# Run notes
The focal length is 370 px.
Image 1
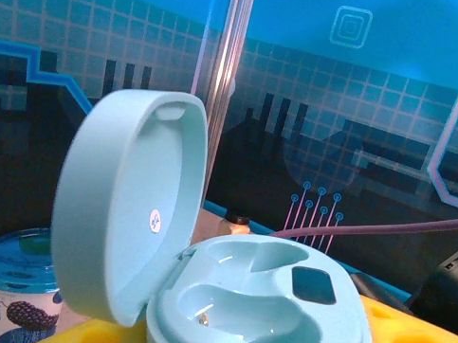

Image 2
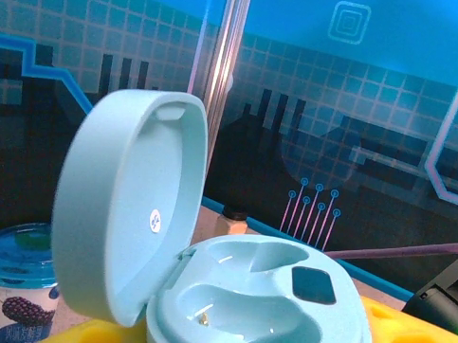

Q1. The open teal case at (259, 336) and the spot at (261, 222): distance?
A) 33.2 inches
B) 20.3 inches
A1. A

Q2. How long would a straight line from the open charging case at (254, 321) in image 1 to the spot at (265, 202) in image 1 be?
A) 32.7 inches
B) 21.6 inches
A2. A

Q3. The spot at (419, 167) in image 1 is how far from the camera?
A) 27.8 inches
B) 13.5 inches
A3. A

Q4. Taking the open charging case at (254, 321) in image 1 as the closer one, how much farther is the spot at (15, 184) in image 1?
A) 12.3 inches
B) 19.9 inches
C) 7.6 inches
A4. B

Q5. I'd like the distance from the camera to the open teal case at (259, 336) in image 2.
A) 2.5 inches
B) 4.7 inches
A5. A

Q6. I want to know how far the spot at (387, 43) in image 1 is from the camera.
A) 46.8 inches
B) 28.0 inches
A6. B

